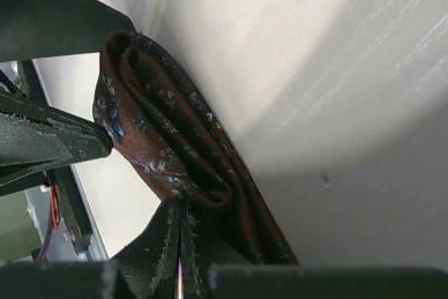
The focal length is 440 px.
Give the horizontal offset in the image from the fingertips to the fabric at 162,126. Left 0.005 m
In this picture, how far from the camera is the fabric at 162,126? 0.143 m
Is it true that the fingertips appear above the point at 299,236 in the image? Yes
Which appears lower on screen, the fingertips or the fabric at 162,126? The fingertips
